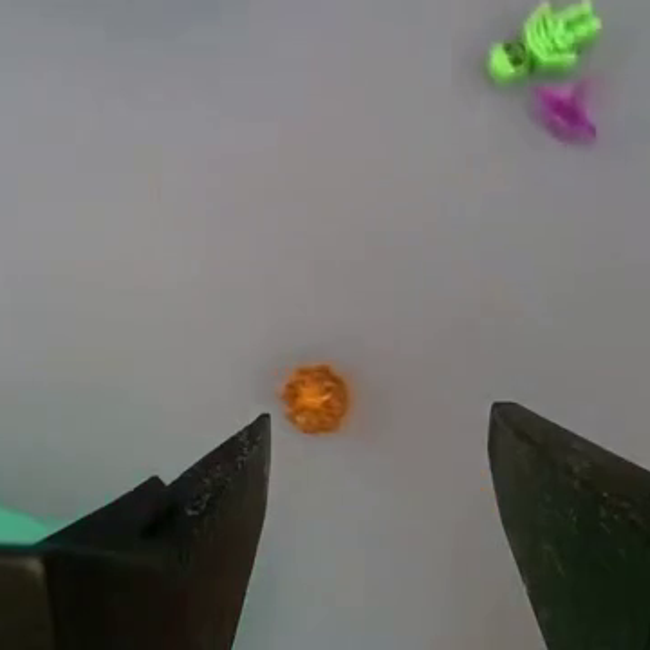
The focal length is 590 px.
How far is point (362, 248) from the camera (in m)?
0.200
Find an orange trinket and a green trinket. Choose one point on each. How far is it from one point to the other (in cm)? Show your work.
Orange trinket: pixel (311, 398), depth ≈ 19.3 cm
Green trinket: pixel (546, 38), depth ≈ 18.2 cm
Difference in the image plane ≈ 13.6 cm
Depth difference = 19.3 - 18.2 = 1.1 cm
Straight-line distance = √(difference in the image plane² + depth difference²) = √(13.6² + 1.1²) = 13.6 cm
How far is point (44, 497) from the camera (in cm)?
21.5
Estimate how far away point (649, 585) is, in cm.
6.1
